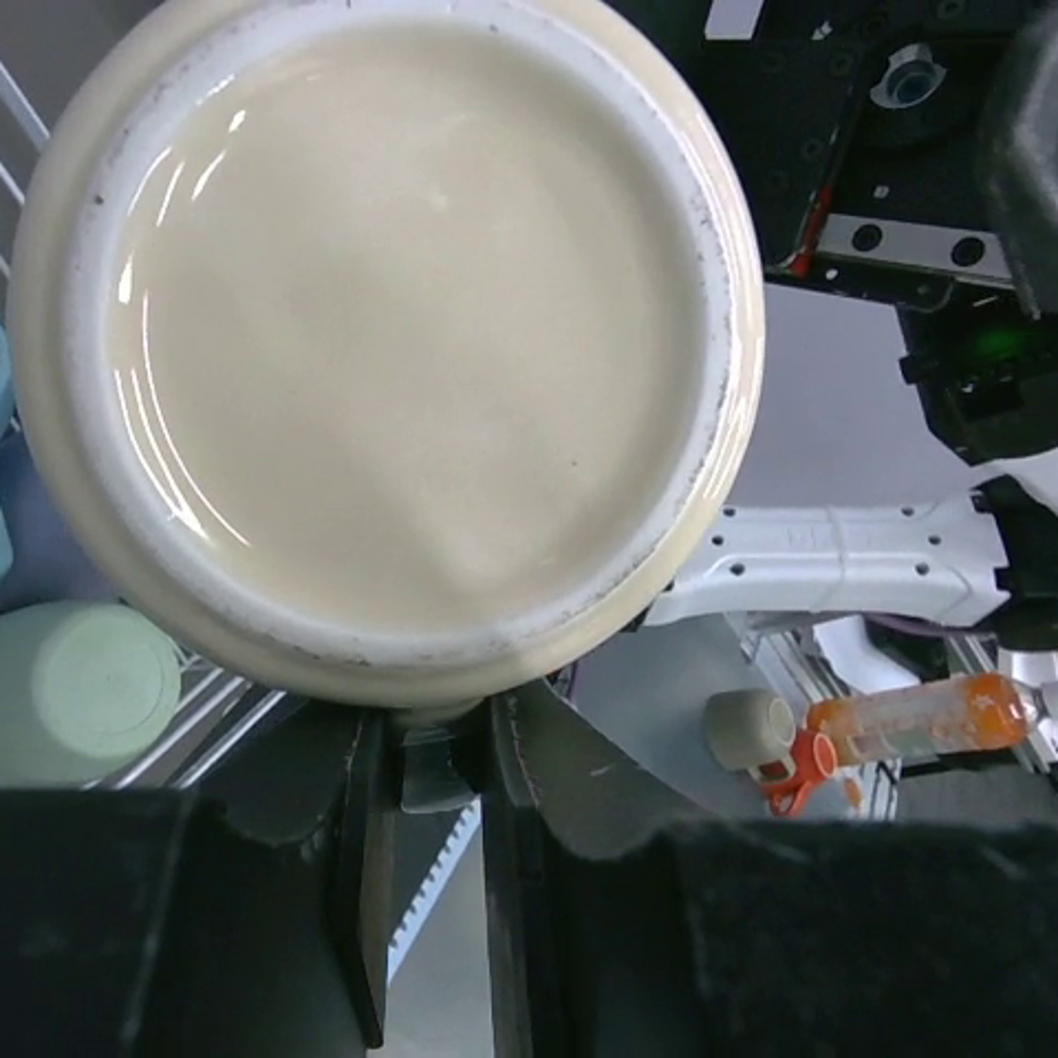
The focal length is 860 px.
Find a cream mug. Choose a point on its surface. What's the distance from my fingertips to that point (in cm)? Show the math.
Where the fingertips would meet: pixel (437, 641), depth ≈ 14.9 cm
Cream mug: pixel (389, 287), depth ≈ 9.3 cm
Ahead = object depth - fingertip depth = 9.3 - 14.9 = -5.6 cm
Right of the fingertips ≈ -0.6 cm
Down from the fingertips ≈ -4.5 cm
Total distance = sqrt(ahead^2 + right^2 + down^2) = sqrt((-5.6)^2 + (-0.6)^2 + (-4.5)^2) = 7.2 cm
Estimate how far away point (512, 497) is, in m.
0.097
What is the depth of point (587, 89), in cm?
8.9
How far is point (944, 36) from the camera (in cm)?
17.4
